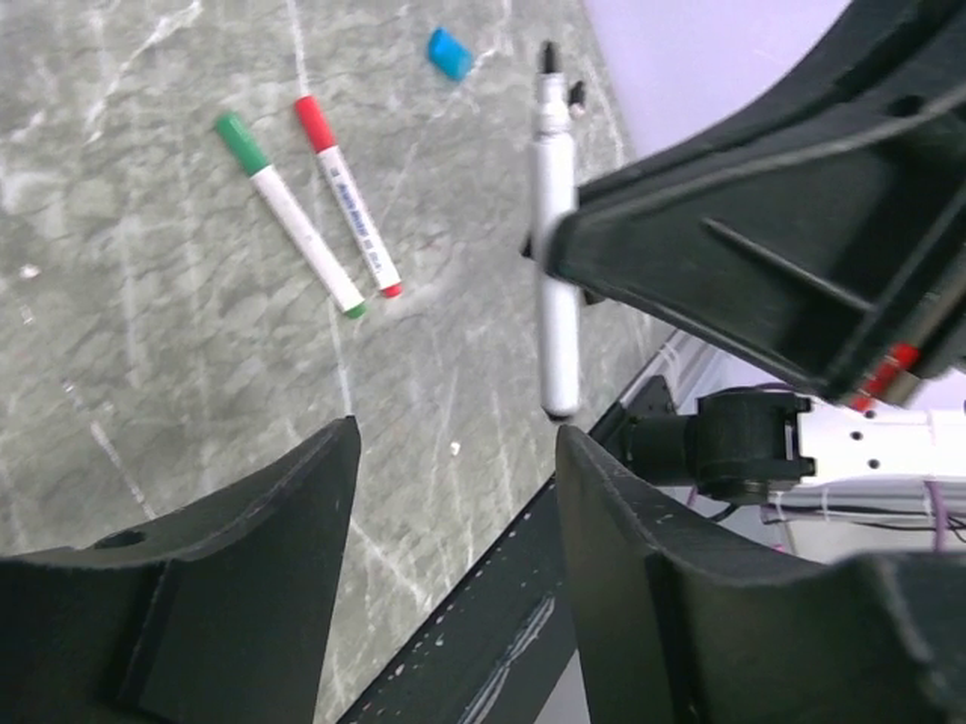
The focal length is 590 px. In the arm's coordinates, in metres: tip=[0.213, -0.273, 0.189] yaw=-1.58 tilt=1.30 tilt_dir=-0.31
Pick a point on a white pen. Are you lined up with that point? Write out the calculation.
White pen: pixel (551, 151)
Going straight down, the gripper lands at: (181, 476)
Error right in the image ≈ -0.027 m (as if seen from straight overhead; perspective puts the point's pixel right of the landing spot)
Error up in the image ≈ 0.045 m
Image right, in the arm's axes = (cos(yaw), sin(yaw)) = (cos(-1.58), sin(-1.58)) = (-0.009, -1.000)
Image up, in the arm's axes = (-sin(yaw), cos(yaw)) = (1.000, -0.009)
Move = error right × image right + error up × image up = -0.027 × (-0.009, -1.000) + 0.045 × (1.000, -0.009) = (0.045, 0.027) m
Goal = tip + move = (0.213, -0.273) + (0.045, 0.027) = (0.258, -0.246) m
Length of the move = √(0.045² + 0.027²) = 0.052 m
Lined up (within 0.02 m)? 0.052 ≥ 0.02, so no
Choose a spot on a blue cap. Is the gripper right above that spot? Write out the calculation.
Blue cap: pixel (447, 53)
Going straight down, the gripper lands at: (181, 476)
Error right in the image ≈ 0.126 m
Error up in the image ≈ 0.312 m
Image right, in the arm's axes = (cos(yaw), sin(yaw)) = (cos(-1.58), sin(-1.58)) = (-0.009, -1.000)
Image up, in the arm's axes = (-sin(yaw), cos(yaw)) = (1.000, -0.009)
Move = error right × image right + error up × image up = 0.126 × (-0.009, -1.000) + 0.312 × (1.000, -0.009) = (0.311, -0.129) m
Goal = tip + move = (0.213, -0.273) + (0.311, -0.129) = (0.524, -0.402) m
Length of the move = √(0.311² + (-0.129)²) = 0.337 m
Lined up (within 0.02 m)? 0.337 ≥ 0.02, so no
